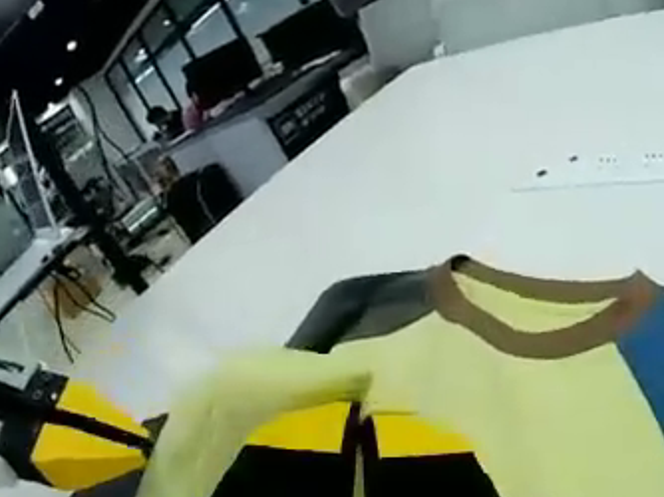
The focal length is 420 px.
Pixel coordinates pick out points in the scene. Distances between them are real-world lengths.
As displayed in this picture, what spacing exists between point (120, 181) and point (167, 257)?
2.048 m

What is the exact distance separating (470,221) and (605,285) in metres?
0.139

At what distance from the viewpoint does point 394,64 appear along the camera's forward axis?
2.201 metres

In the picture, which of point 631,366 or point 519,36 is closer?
point 631,366

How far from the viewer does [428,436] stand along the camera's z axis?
0.300 feet

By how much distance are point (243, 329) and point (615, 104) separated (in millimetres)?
439

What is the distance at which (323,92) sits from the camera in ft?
7.341

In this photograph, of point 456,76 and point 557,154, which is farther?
point 456,76

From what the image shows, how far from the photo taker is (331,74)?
88.39 inches

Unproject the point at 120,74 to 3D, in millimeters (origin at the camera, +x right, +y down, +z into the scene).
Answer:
(-3225, -2558, 5346)

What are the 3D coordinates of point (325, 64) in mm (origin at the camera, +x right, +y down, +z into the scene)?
(-44, -1052, 2242)

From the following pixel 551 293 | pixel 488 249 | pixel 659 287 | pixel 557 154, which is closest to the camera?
pixel 659 287

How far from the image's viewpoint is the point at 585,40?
0.561m

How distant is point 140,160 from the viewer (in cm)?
488.9

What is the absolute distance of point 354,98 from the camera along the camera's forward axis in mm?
2159

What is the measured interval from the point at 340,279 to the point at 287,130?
1.909 metres

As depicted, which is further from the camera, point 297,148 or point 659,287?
point 297,148

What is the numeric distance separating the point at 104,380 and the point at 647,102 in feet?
2.162

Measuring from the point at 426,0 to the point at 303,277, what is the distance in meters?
2.083

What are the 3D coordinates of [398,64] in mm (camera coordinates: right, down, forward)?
(376, -1038, 2191)

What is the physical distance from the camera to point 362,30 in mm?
2189

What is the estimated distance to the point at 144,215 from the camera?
422.7 centimetres

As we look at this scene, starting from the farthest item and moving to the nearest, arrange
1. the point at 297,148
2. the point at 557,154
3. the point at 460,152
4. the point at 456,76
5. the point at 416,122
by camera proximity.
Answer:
1. the point at 297,148
2. the point at 456,76
3. the point at 416,122
4. the point at 460,152
5. the point at 557,154
